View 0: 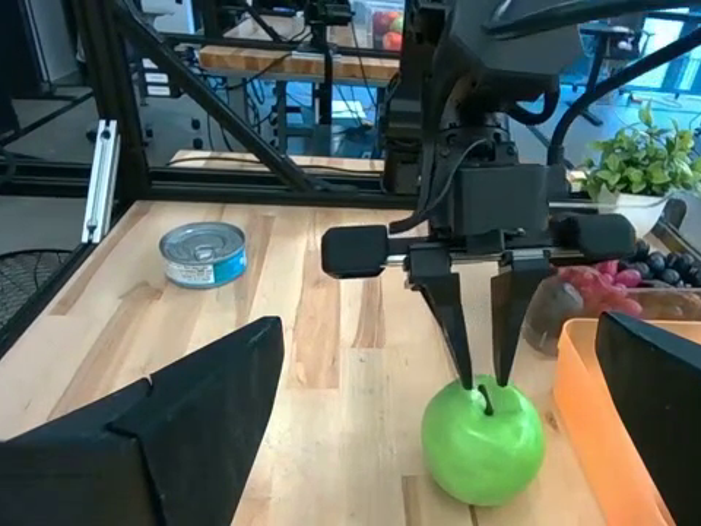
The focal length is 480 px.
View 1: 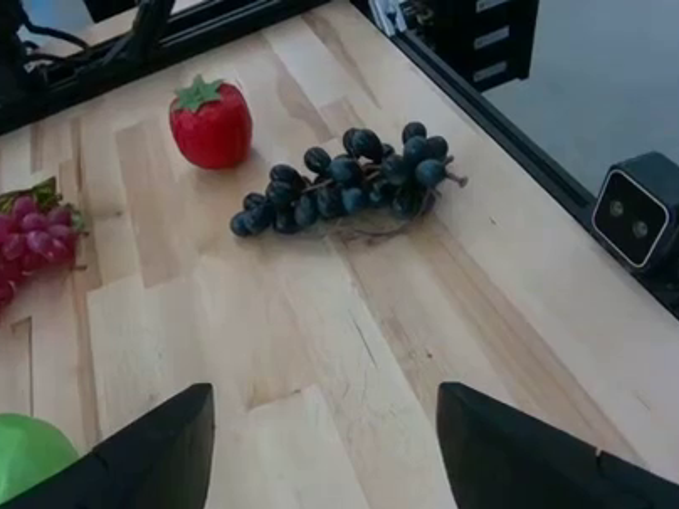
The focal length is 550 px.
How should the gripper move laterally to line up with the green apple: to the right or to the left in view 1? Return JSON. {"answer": "left"}
